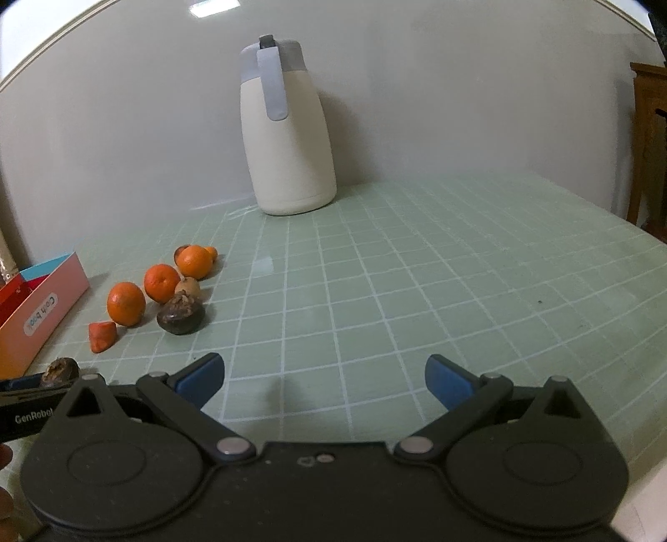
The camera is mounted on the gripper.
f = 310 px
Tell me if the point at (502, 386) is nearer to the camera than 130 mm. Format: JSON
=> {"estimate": true}
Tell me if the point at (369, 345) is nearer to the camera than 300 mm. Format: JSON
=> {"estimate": true}
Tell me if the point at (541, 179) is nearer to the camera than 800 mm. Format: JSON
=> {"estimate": true}
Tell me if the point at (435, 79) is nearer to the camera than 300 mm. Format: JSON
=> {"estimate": false}
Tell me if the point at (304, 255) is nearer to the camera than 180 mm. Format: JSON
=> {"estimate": false}
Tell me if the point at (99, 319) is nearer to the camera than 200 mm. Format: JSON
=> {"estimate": false}
